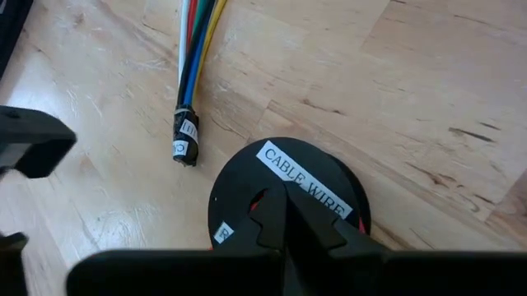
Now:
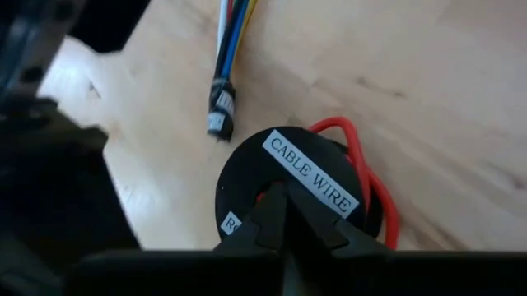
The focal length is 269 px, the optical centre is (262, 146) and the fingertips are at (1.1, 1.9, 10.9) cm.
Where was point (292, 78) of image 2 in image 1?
[248, 102]
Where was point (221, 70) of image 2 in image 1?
[183, 99]
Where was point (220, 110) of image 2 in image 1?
[184, 137]
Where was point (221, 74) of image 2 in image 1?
[184, 103]
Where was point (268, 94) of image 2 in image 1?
[227, 119]
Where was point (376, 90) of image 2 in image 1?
[319, 109]
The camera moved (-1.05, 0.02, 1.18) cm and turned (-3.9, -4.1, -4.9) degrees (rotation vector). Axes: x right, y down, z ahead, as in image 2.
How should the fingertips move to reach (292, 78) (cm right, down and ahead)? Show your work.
Same point in image 1: (248, 102)
Lens distortion: small
Corrected for the turn = (248, 102) rotated by (3.9, 4.1, 4.9) degrees = (272, 83)
Shift in x = 272 - 292 = -20 px
Pixels from centre = 272 - 262 = 10 px
Depth = (focal length * move right - pixels from centre * move ahead) / shift = (269 * (-1.05) - 10 * 1.18) / (-20) = (-282.45 - 11.8) / (-20) = -294.25 / (-20) = 14.7 cm
Right of the camera = (x - centre x) * depth / focal length = (292 - 262) * 14.7 / 269 = 1.6 cm
Down from the camera = (y - centre y) * depth / focal length = (78 - 146) * 14.7 / 269 = -3.7 cm
From the fingertips = (right, down, depth) - fingertips = (1.6, -3.7, 14.7) - (1.1, 1.9, 10.9) = (0.5, -5.6, 3.8) cm
Would closing now pinch that exact spot? no
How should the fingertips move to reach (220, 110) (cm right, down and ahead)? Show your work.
Same point in image 1: (184, 137)
Lens distortion: small
Corrected for the turn = (184, 137) rotated by (3.9, 4.1, 4.9) degrees = (206, 113)
Shift in x = 206 - 220 = -14 px
Pixels from centre = 206 - 262 = -56 px
Depth = (focal length * move right - pixels from centre * move ahead) / shift = (269 * (-1.05) - (-56) * 1.18) / (-14) = (-282.45 - (-66.08)) / (-14) = -216.37 / (-14) = 15.5 cm
Right of the camera = (x - centre x) * depth / focal length = (220 - 262) * 15.5 / 269 = -2.4 cm
Down from the camera = (y - centre y) * depth / focal length = (110 - 146) * 15.5 / 269 = -2.1 cm
From the fingertips = (right, down, depth) - fingertips = (-2.4, -2.1, 15.5) - (1.1, 1.9, 10.9) = (-3.5, -4.0, 4.6) cm
Would closing now pinch that exact spot? no
